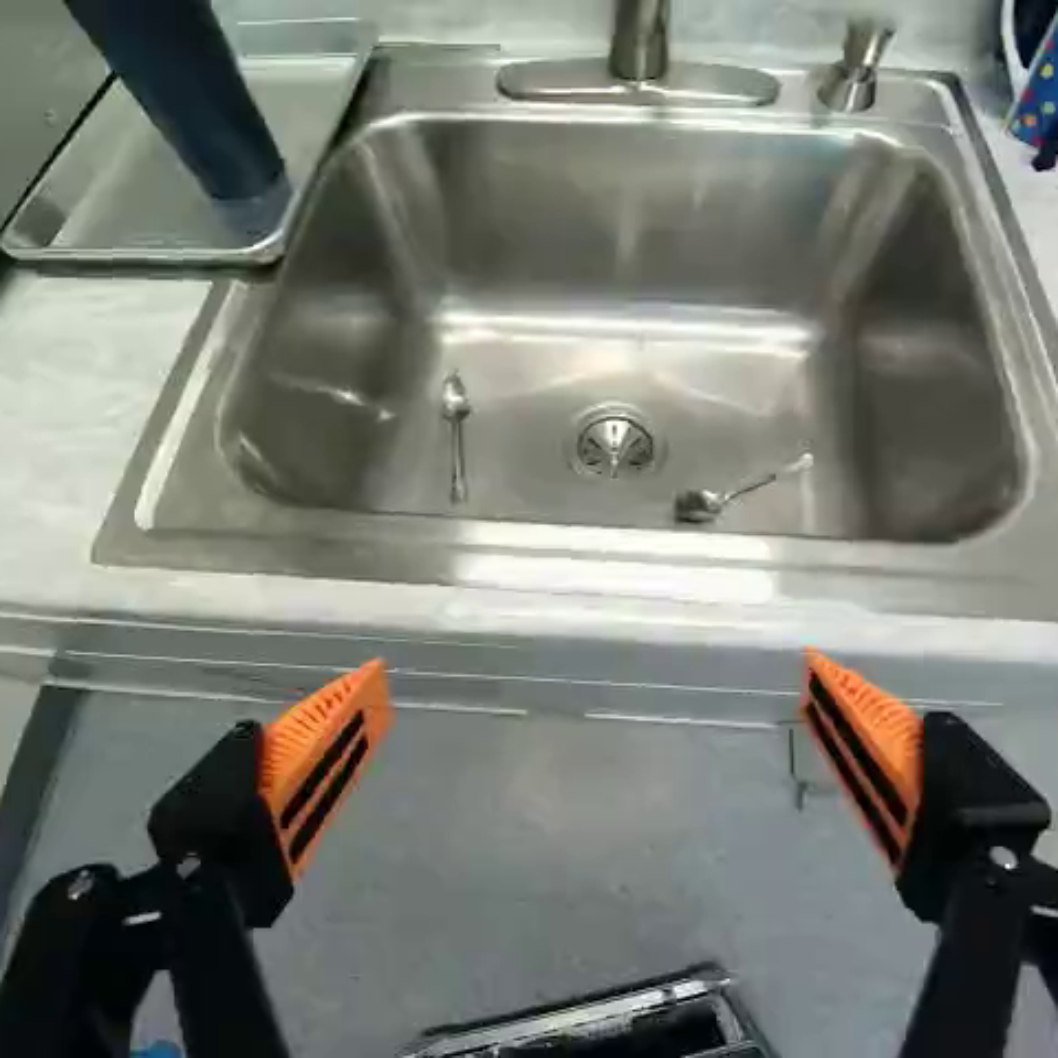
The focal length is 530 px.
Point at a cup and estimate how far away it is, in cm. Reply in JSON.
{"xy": [199, 113], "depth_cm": 37.1}
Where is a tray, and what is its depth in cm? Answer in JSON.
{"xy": [133, 250], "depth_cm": 39.9}
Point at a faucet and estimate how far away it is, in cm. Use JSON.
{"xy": [638, 45], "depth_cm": 46.0}
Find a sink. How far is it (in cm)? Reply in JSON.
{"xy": [616, 199], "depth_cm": 54.3}
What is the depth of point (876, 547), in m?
0.314
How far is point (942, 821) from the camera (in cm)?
11.0
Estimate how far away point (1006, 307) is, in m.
0.376
